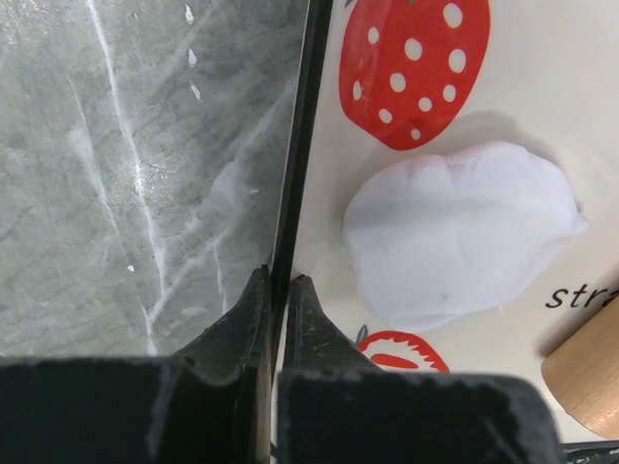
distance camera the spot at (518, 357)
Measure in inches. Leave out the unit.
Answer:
8.1
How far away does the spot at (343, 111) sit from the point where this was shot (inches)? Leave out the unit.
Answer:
5.0
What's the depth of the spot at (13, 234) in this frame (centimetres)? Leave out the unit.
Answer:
13.7
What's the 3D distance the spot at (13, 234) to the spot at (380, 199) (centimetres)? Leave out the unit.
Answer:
11.7
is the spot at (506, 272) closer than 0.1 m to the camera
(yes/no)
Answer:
No
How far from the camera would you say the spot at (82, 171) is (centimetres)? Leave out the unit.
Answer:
12.8
